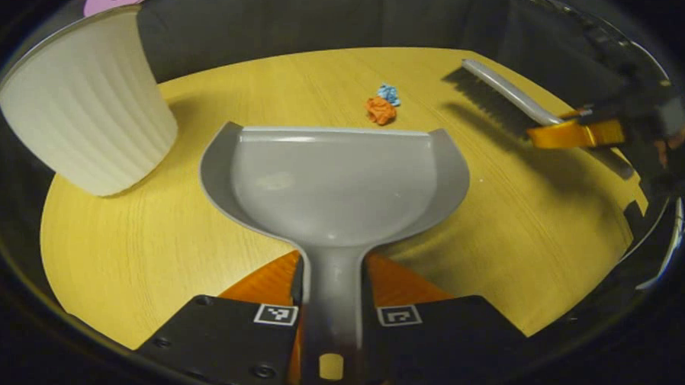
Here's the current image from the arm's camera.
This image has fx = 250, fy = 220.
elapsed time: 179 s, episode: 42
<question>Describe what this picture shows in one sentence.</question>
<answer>A gripper with orange fingers holds a grey dustpan over a round wooden table, with a brush, a white ribbed container and small crumpled scraps around it.</answer>
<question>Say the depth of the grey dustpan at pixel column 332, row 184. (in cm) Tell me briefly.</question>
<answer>Looks like 17.9cm.</answer>
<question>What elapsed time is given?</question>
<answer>The elapsed time is 179 s.</answer>
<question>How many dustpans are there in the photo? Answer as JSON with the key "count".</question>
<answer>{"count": 1}</answer>
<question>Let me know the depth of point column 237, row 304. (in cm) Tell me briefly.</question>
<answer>7.6cm, roughly.</answer>
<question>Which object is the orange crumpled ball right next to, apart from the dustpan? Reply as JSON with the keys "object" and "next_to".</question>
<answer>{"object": "orange crumpled ball", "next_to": "blue crumpled ball"}</answer>
